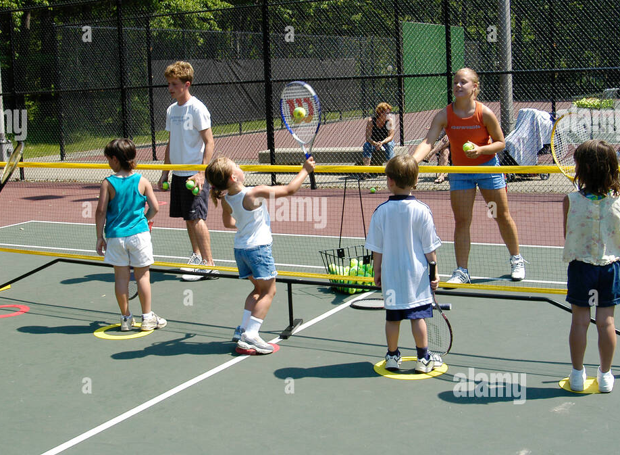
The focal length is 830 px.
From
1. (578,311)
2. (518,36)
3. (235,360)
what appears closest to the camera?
(578,311)

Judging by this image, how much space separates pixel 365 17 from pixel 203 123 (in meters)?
23.7

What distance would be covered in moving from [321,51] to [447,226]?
57.2 ft

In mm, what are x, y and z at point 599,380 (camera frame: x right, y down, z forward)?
(1735, 920, 5008)

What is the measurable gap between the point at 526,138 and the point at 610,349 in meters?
9.18

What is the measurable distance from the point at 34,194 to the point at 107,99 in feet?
33.7

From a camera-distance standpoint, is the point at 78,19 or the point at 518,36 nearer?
the point at 518,36

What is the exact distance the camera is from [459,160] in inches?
292

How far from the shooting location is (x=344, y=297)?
751cm

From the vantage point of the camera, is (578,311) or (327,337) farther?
(327,337)

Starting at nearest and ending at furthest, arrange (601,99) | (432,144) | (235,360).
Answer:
(235,360) → (432,144) → (601,99)

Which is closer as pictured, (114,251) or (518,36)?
(114,251)

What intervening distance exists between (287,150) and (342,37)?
10145mm

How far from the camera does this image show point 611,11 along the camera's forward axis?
18751 millimetres

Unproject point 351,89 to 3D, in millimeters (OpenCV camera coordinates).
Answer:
(1483, -4928, 29853)

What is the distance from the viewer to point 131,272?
7004mm

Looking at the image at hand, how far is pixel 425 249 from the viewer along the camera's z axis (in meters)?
5.28

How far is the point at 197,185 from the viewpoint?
686 cm

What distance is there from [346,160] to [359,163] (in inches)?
17.4

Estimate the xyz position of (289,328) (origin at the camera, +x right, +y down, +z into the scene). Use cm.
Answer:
(-16, 79, 647)

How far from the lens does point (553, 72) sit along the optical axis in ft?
42.2

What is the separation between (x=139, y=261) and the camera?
6575 millimetres

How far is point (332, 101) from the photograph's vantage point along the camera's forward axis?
29.3 m
